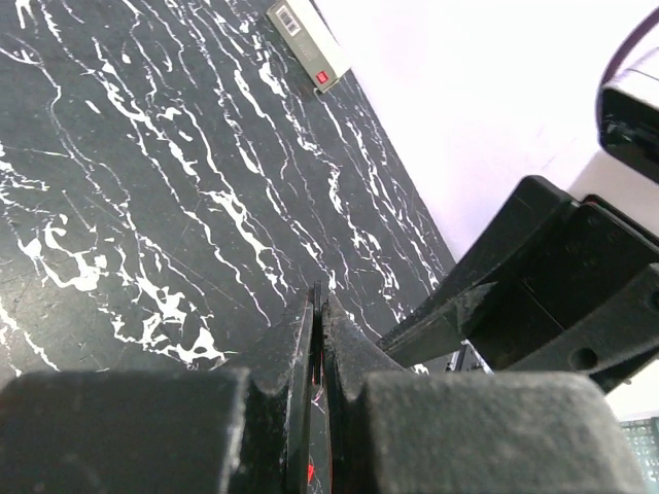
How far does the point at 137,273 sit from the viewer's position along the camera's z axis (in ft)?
0.809

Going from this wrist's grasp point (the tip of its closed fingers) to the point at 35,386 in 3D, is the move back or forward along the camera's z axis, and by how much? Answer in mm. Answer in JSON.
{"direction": "back", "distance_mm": 116}

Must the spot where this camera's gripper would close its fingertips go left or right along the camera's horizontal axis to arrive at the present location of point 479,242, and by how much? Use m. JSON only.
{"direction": "right", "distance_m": 0.077}

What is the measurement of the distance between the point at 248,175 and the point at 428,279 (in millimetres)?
329

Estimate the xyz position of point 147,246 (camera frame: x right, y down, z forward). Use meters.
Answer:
(-0.112, -0.002, 0.258)

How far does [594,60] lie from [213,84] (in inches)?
20.11

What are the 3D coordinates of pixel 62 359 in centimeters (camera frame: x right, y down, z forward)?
(-13.0, 5.5, 20.0)

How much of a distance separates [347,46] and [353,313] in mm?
461

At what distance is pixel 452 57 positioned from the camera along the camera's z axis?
0.607 meters

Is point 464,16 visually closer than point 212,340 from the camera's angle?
No

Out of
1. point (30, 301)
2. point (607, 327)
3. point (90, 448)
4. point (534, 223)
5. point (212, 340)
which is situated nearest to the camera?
point (90, 448)

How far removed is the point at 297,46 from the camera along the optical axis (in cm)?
49.3

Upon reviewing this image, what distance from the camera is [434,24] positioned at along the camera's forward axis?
60.0 centimetres

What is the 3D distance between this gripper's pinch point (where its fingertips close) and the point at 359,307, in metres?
0.276

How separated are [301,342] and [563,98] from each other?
2.092 ft

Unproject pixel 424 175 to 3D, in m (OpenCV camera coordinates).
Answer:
(0.176, -0.127, 0.692)

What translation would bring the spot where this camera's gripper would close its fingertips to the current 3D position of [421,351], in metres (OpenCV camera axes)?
(0.050, 0.030, 0.046)

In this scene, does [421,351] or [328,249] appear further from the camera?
[328,249]

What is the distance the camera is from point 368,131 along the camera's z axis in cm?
59.3

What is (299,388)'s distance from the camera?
0.069m

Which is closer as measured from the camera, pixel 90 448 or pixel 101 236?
pixel 90 448

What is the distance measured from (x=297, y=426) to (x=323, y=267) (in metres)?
0.336

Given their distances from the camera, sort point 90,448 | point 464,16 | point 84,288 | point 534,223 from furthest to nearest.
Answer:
point 464,16
point 84,288
point 534,223
point 90,448

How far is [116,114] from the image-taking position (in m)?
0.274

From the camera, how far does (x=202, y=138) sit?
329 mm

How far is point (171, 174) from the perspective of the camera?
29.3 cm

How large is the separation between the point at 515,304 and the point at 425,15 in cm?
55.6
